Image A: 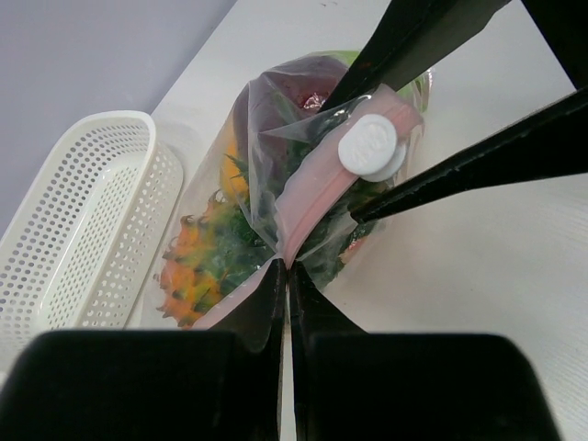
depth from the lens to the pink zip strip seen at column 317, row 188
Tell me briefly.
0.103 m, roughly.
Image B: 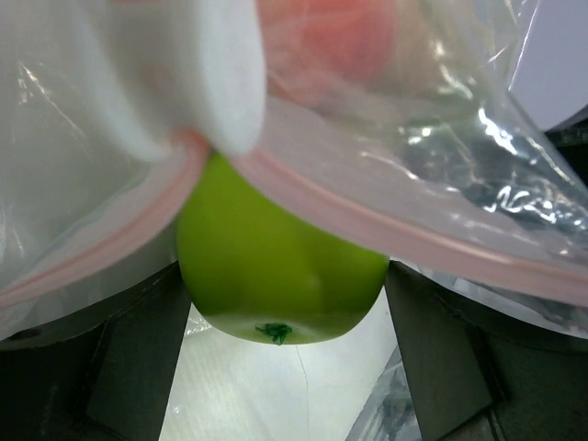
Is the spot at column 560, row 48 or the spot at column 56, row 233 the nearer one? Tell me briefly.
Looks like the spot at column 56, row 233.
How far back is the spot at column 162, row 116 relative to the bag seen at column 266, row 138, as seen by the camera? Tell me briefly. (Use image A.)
Around 0.471 m deeper.
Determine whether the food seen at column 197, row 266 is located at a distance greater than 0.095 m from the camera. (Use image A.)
yes
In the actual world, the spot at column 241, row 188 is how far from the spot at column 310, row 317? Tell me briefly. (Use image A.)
Best guess: 0.086 m.
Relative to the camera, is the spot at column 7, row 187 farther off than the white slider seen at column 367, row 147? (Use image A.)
yes
